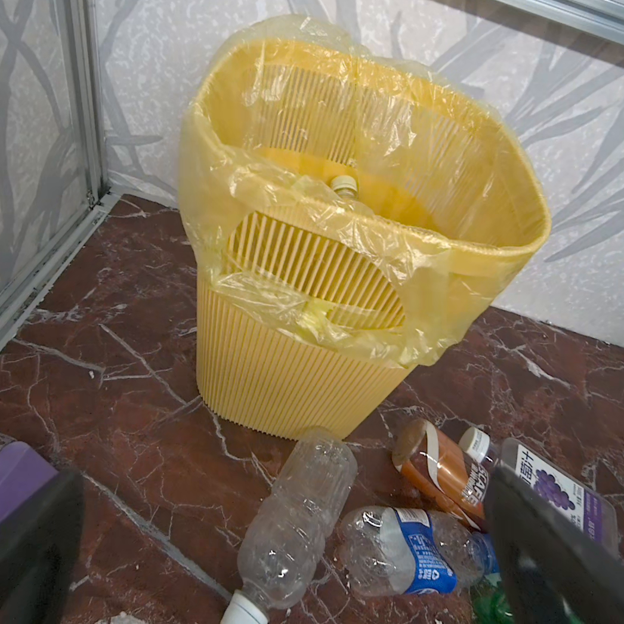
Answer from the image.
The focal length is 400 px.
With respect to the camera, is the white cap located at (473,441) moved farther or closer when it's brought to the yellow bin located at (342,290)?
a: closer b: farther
a: closer
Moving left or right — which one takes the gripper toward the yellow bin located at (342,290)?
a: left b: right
b: right
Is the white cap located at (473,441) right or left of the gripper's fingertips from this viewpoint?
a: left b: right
b: right
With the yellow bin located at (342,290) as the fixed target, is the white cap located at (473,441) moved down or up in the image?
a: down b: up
b: up
